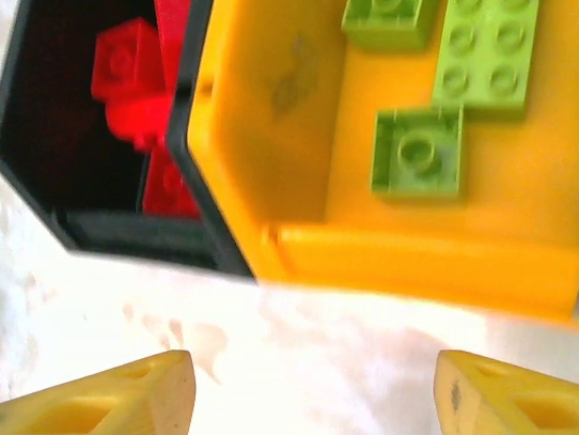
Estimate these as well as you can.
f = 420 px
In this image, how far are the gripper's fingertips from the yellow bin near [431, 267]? 51 mm.
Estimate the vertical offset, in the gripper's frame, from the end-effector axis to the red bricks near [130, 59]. Up: 51 mm.
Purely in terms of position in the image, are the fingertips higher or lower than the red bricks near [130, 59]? Lower.
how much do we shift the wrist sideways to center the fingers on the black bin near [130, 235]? Left: 81 mm.
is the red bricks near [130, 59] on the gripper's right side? No.
